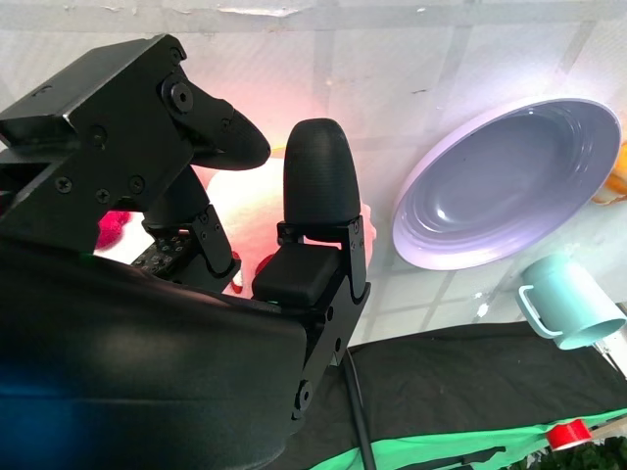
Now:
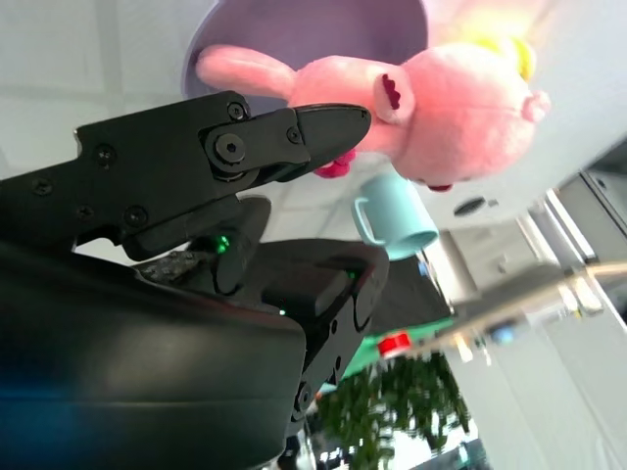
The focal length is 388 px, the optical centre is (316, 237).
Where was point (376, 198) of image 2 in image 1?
[544, 285]
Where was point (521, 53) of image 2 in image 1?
out of view
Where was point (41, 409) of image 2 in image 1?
on the gripper
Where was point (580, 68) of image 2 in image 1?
out of view
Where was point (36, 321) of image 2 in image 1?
on the gripper
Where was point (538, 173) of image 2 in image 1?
out of view
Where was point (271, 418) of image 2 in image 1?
on the gripper
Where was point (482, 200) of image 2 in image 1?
out of view
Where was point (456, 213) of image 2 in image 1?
out of view
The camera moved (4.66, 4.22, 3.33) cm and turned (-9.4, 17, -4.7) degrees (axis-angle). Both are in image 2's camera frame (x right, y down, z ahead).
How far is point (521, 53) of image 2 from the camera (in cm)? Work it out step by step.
Same point in image 1: out of view, so can't triangulate
Depth by eye ≈ 34.4 cm
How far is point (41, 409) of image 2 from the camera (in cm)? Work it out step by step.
Same point in image 1: it moves with the camera, so can't triangulate
Depth by eye ≈ 5.0 cm
